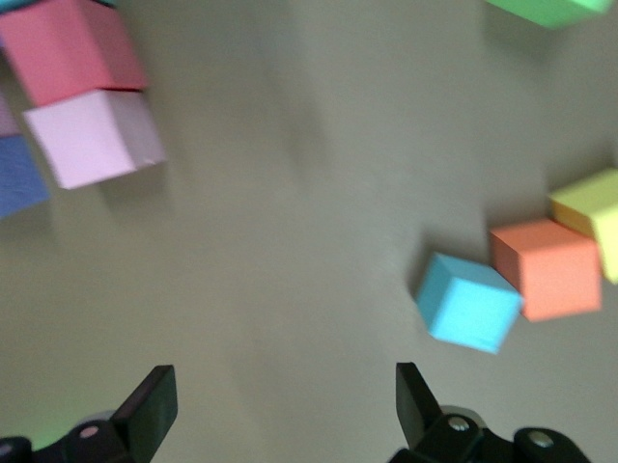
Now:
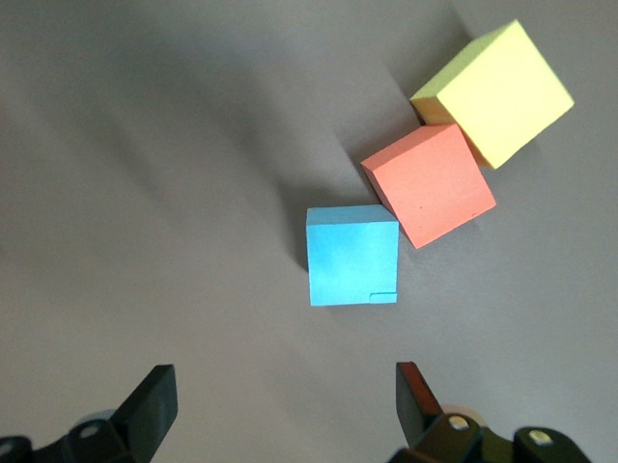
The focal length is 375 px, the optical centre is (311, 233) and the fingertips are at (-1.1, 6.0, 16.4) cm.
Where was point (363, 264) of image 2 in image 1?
[483, 318]
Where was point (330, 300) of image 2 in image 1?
[447, 335]
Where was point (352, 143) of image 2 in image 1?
[491, 213]
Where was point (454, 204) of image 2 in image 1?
[571, 300]
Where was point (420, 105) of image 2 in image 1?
[561, 208]
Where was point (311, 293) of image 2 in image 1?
[433, 325]
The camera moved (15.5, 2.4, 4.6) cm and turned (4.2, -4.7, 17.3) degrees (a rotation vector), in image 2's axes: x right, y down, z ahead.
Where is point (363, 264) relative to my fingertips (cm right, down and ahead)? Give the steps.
Same point in image 1: (483, 318)
Lens distortion: small
Corrected for the turn = (483, 318) rotated by (-4.2, 4.7, -17.3) degrees = (547, 288)
Disparity in x = 547 - 363 = 184 px
Pixels from centre = 547 - 311 = 236 px
Depth = (focal length * move right - pixels from centre * move ahead) / disparity = (375 * 15.5 - 236 * 4.6) / 184 = (5812.5 - 1085.6) / 184 = 4726.9 / 184 = 25.7 cm
Right of the camera = (x - centre x) * depth / focal length = (363 - 311) * 25.7 / 375 = 3.6 cm
Down from the camera = (y - centre y) * depth / focal length = (264 - 233) * 25.7 / 375 = 2.1 cm
Offset = (right, down, depth) - fingertips = (3.6, 2.1, 25.7) - (-1.1, 6.0, 16.4) = (4.7, -3.9, 9.3) cm
Between the fingers? no
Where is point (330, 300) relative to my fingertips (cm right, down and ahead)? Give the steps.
Same point in image 1: (447, 335)
Lens distortion: small
Corrected for the turn = (447, 335) rotated by (-4.2, 4.7, -17.3) degrees = (516, 316)
Disparity in x = 516 - 330 = 186 px
Pixels from centre = 516 - 311 = 205 px
Depth = (focal length * move right - pixels from centre * move ahead) / disparity = (375 * 15.5 - 205 * 4.6) / 186 = (5812.5 - 943) / 186 = 4869.5 / 186 = 26.2 cm
Right of the camera = (x - centre x) * depth / focal length = (330 - 311) * 26.2 / 375 = 1.3 cm
Down from the camera = (y - centre y) * depth / focal length = (300 - 233) * 26.2 / 375 = 4.7 cm
Offset = (right, down, depth) - fingertips = (1.3, 4.7, 26.2) - (-1.1, 6.0, 16.4) = (2.4, -1.3, 9.8) cm
Between the fingers? no
